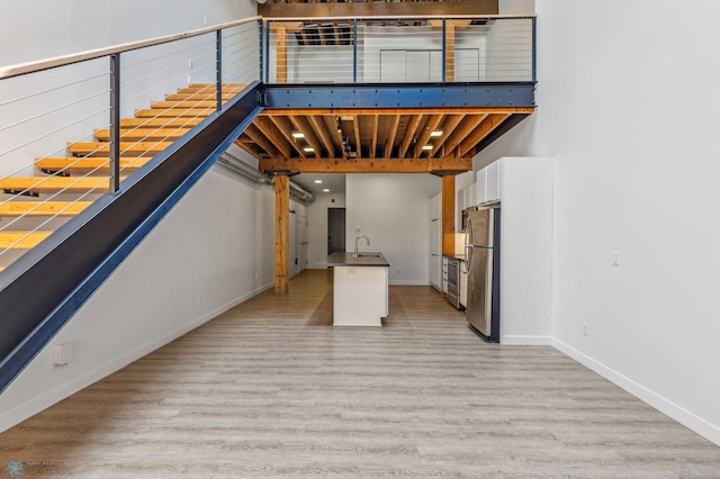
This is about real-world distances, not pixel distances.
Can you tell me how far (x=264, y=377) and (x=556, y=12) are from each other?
16.4 feet

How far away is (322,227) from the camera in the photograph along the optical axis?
13875mm

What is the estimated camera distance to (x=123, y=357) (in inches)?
135

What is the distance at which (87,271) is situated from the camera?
1.87 metres

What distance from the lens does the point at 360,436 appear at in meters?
2.28

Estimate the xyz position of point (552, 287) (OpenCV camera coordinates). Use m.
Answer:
(2.24, 0.56, 4.17)

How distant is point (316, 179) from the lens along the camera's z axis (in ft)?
35.1

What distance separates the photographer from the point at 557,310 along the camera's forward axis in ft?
13.4

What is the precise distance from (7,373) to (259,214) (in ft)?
20.6

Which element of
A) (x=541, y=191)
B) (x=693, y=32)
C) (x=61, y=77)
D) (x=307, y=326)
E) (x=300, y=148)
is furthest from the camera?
(x=300, y=148)

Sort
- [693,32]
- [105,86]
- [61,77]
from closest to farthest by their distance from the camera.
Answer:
[693,32], [61,77], [105,86]

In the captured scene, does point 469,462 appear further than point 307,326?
No

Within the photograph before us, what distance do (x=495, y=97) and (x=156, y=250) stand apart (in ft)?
14.6

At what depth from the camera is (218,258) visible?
5.57 m

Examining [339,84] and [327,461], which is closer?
[327,461]

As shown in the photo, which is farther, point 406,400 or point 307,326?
point 307,326

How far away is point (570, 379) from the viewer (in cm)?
321

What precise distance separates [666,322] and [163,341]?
4727mm

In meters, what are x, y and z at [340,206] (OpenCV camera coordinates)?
(-0.76, -1.29, 13.91)

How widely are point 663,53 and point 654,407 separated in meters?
2.63

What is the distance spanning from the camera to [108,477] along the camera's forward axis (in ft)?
6.21

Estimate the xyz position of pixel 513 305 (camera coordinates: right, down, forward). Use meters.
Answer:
(1.81, 0.78, 4.23)

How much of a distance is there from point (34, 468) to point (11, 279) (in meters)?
1.22
